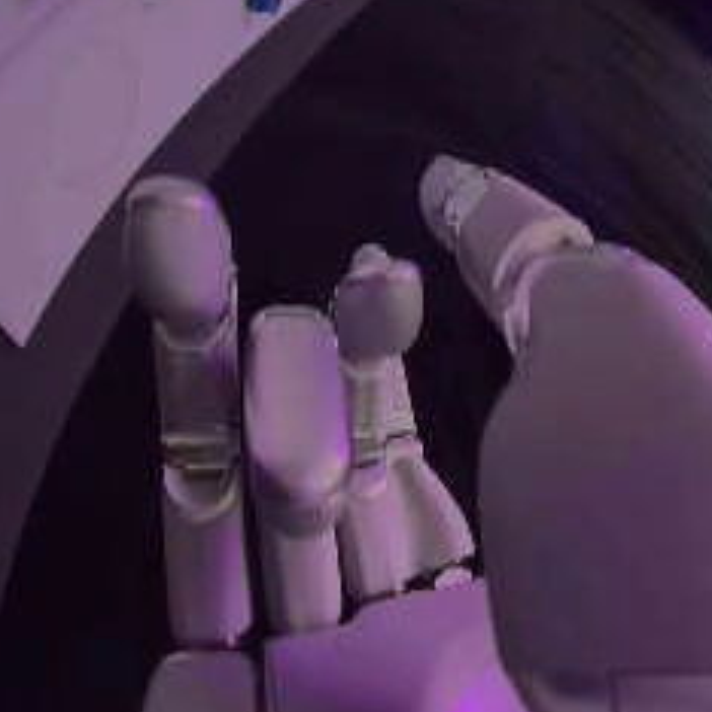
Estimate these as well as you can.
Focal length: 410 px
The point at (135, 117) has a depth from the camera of 22cm.
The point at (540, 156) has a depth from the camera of 103cm.
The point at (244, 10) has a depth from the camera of 27cm.
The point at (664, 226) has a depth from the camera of 103cm.
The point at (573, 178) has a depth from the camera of 103cm.
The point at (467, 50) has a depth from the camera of 113cm.
